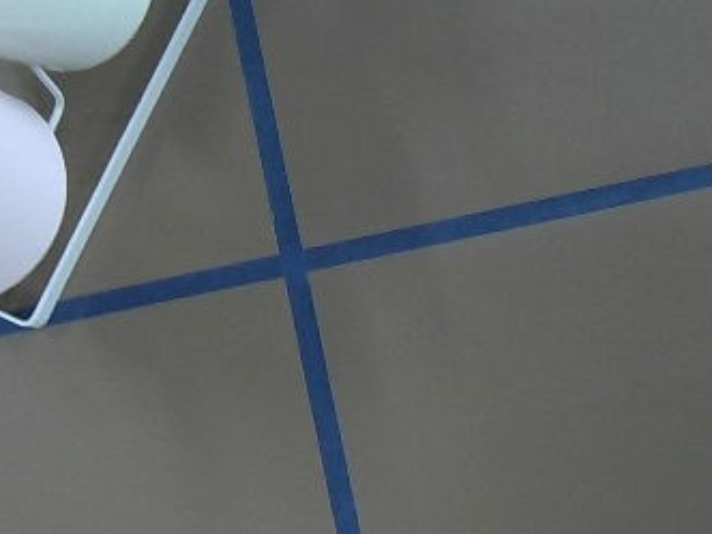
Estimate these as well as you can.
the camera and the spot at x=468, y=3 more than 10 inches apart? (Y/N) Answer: Y
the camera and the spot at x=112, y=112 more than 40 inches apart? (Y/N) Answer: N
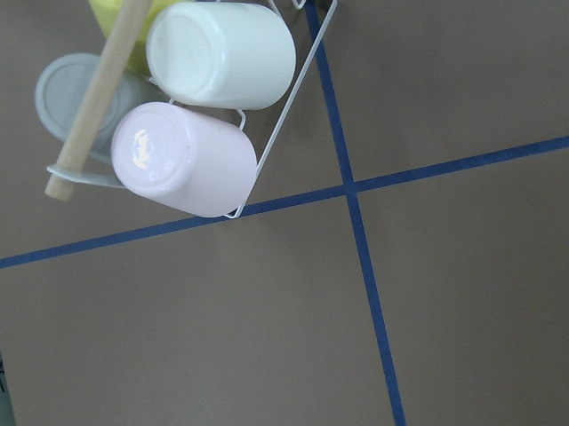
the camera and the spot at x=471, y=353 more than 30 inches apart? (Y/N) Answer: N
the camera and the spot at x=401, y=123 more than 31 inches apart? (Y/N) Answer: N
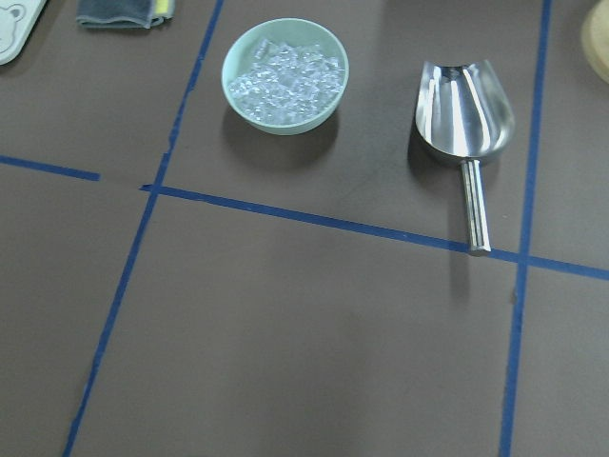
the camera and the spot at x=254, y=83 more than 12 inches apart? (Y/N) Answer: Y
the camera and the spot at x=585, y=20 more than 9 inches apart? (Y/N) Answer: Y
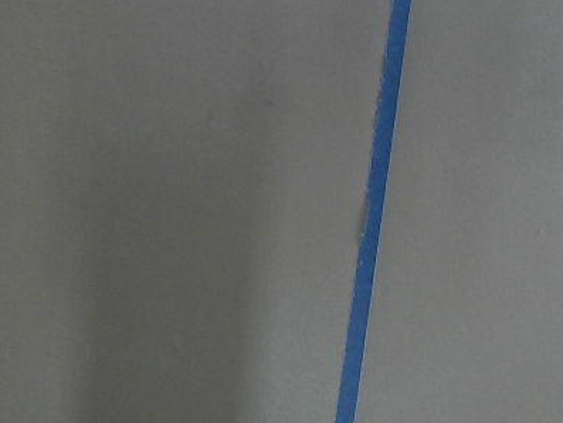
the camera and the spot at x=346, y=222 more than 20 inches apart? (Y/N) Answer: N
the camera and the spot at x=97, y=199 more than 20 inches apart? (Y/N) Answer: N
